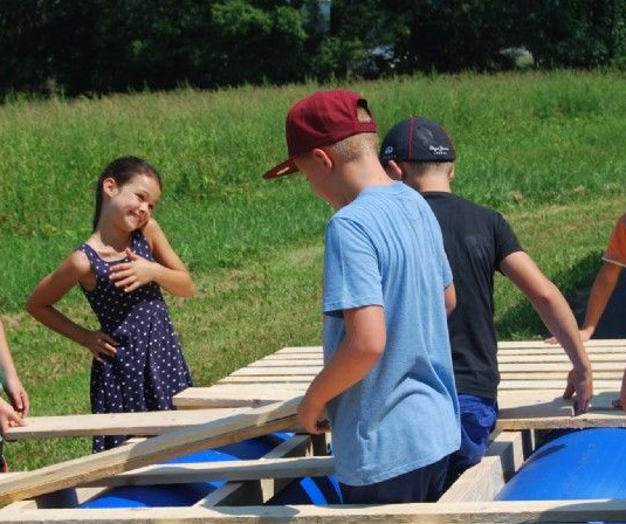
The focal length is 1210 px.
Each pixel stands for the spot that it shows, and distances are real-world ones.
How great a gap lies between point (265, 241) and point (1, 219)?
11.9 ft

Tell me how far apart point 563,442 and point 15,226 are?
11271mm

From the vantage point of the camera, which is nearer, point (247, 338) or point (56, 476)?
point (56, 476)

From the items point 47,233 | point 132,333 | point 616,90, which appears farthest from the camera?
point 616,90

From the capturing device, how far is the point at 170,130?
18787mm

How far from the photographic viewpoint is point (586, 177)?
55.2 ft

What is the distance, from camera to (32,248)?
1276cm

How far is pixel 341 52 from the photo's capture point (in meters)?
48.9

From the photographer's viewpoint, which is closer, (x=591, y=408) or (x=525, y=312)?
(x=591, y=408)

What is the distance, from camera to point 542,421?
4120 millimetres

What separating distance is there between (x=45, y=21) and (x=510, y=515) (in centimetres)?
5087

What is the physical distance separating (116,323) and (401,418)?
7.60 feet

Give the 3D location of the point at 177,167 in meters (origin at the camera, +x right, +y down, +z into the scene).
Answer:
(-1.89, -1.31, 16.95)

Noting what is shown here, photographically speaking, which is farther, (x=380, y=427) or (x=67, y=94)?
(x=67, y=94)

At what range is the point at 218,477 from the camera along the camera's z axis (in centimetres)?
375

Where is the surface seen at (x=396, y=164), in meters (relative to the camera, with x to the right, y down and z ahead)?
(0.26, -0.31, 3.86)

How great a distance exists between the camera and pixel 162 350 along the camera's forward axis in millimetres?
5140

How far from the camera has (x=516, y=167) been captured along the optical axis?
57.1ft

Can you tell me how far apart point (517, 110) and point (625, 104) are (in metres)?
2.87

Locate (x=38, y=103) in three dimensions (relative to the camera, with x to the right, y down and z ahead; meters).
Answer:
(-5.11, -2.94, 22.59)

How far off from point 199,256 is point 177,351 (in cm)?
668

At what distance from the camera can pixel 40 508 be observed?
3765 millimetres

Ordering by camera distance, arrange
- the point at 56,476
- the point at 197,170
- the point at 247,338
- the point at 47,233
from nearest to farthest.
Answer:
the point at 56,476
the point at 247,338
the point at 47,233
the point at 197,170
